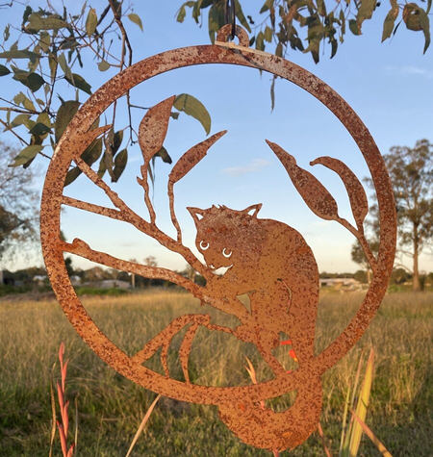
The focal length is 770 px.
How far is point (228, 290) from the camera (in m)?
0.842
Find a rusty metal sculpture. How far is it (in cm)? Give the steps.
Position in the image: (231, 248)
Edges: (136, 63), (312, 430)
Size in the image = sqrt((312 - 136)^2 + (430 - 63)^2) = 407 px
Actual size: about 44.9 cm
Distance = focal length * actual size / size in the image = 770 * 44.9 / 407 = 84.9 cm
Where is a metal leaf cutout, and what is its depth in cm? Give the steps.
Position in the image: (307, 186)
Edges: (267, 139), (336, 219)
Size in the image = sqrt((336 - 267)^2 + (219 - 139)^2) = 106 px
Actual size: about 12.1 cm
Distance = focal length * actual size / size in the image = 770 * 12.1 / 106 = 87.9 cm
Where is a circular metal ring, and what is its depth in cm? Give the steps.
Position in the image: (78, 147)
Edges: (156, 55), (266, 395)
Size in the image = sqrt((266 - 156)^2 + (395 - 55)^2) = 357 px
Actual size: about 39.5 cm
Distance = focal length * actual size / size in the image = 770 * 39.5 / 357 = 85.2 cm
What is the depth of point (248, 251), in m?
0.845
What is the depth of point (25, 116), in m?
1.142
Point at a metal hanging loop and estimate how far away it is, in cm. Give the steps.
Position in the image: (238, 33)
Edges: (218, 32), (248, 38)
Size in the image = sqrt((248 - 218)^2 + (38 - 32)^2) = 31 px
Actual size: about 3.5 cm
Distance = focal length * actual size / size in the image = 770 * 3.5 / 31 = 86.9 cm
